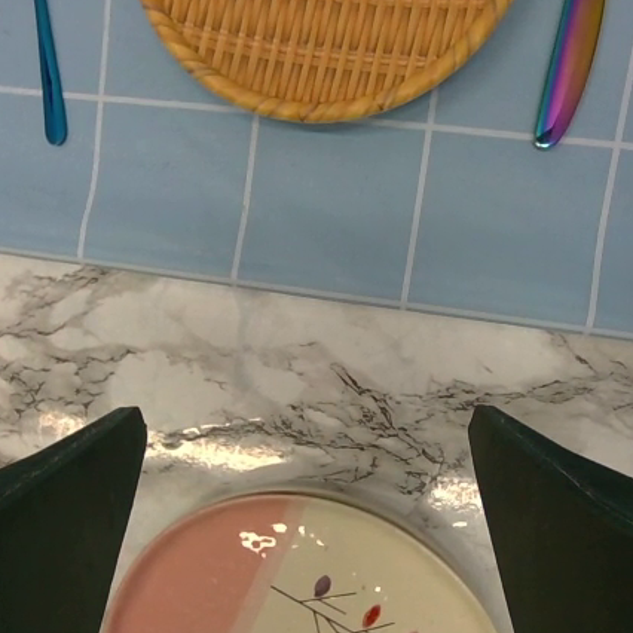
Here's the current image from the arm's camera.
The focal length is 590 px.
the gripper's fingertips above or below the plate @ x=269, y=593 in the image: above
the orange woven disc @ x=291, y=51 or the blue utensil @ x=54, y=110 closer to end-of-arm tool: orange woven disc
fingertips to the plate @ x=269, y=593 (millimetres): 175
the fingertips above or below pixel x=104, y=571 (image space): above
